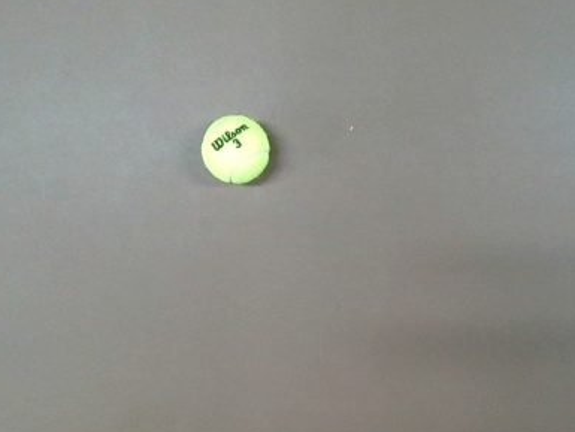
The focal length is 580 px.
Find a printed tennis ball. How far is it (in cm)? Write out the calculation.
Position in the image: (233, 148)
Endpoints: (235, 115), (235, 183)
Size in pixels = 183 - 115 = 68 px
Actual size ≈ 6.7 cm
Distance from the camera = focal length · actual size / size in pixels = 580 · 6.7 / 68 = 57.1 cm
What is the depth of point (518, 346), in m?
0.650
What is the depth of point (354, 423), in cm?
67.3
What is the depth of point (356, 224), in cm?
63.7
